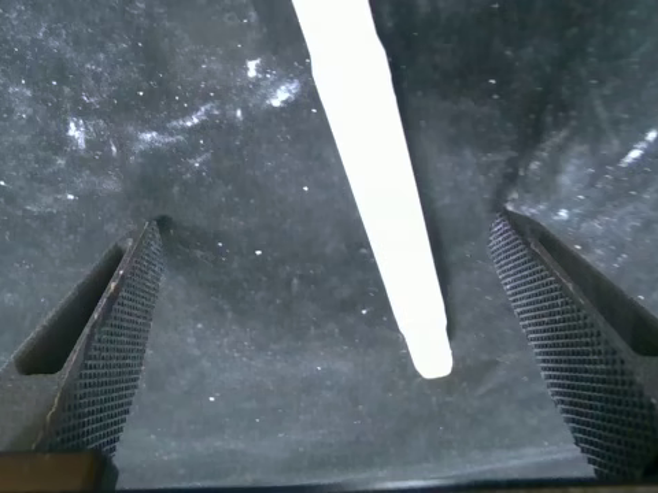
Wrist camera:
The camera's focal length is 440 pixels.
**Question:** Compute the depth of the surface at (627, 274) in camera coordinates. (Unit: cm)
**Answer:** 16.4 cm

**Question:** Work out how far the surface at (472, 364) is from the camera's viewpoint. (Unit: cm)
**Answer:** 18.8 cm

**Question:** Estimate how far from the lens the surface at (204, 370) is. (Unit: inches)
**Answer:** 6.7 in

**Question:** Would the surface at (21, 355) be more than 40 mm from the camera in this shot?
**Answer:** yes

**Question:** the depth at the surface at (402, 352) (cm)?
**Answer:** 17.8 cm

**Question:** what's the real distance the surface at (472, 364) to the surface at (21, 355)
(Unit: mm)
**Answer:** 164 mm

